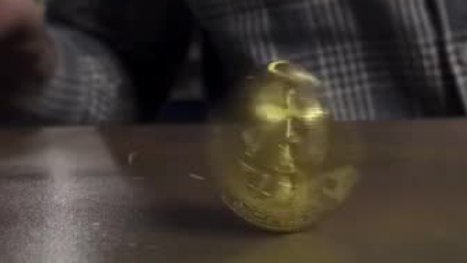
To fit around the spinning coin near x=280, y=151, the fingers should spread 39 mm.
